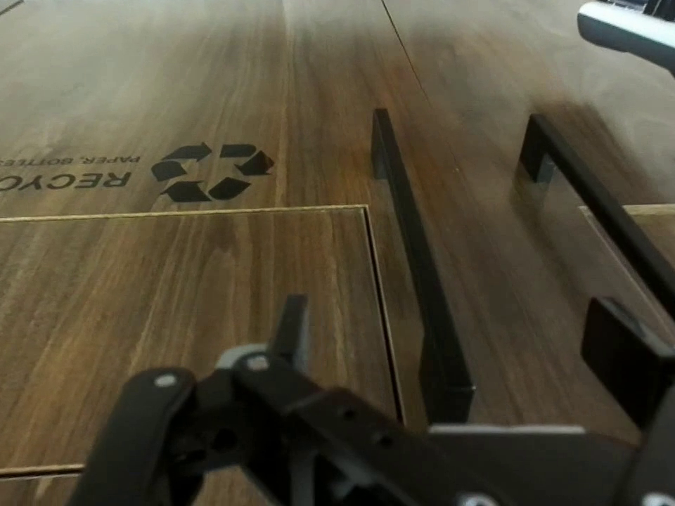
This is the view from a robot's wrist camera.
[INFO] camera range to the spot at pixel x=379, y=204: 0.301 m
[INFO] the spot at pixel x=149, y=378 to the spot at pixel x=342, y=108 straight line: 0.333 m
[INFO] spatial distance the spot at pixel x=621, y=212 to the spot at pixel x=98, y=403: 0.243 m
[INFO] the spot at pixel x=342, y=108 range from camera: 0.406 m
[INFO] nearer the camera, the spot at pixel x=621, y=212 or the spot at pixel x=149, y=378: the spot at pixel x=149, y=378
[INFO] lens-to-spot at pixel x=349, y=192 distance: 0.311 m
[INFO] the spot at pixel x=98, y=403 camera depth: 0.198 m
